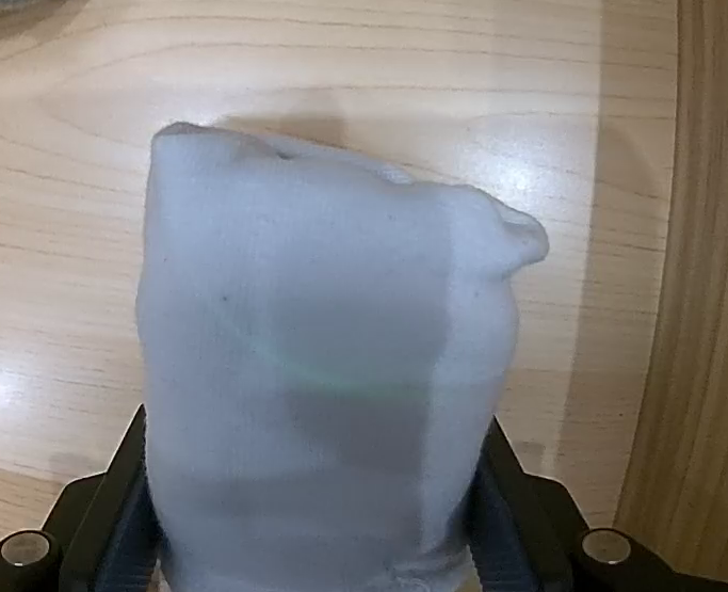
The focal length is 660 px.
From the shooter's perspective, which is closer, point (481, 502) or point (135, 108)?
point (481, 502)

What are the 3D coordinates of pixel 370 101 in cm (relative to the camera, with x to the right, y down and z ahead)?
(0.2, -4.2, 13.9)

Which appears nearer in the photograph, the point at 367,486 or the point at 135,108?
the point at 367,486

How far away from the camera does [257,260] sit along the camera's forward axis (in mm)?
80

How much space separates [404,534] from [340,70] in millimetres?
96

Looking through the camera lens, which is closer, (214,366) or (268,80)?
(214,366)

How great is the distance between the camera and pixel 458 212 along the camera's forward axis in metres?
0.083

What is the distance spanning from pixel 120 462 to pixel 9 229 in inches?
3.05

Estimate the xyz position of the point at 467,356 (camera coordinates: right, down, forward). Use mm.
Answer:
(14, 8, 86)

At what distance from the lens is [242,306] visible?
8.1cm

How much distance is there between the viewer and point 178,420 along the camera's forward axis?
0.085 meters

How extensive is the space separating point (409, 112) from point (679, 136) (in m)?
0.069

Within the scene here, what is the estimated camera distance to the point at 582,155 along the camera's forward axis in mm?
145

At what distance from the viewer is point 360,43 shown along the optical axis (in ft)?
0.447

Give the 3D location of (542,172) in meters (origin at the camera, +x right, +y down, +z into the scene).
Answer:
(0.041, -0.028, 0.145)

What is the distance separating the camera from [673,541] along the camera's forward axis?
0.431 ft

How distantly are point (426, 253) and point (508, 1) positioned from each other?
0.285ft

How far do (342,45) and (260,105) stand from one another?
22mm

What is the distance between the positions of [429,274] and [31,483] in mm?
125

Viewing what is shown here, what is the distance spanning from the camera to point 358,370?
0.085m

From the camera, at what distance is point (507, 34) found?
0.455 ft
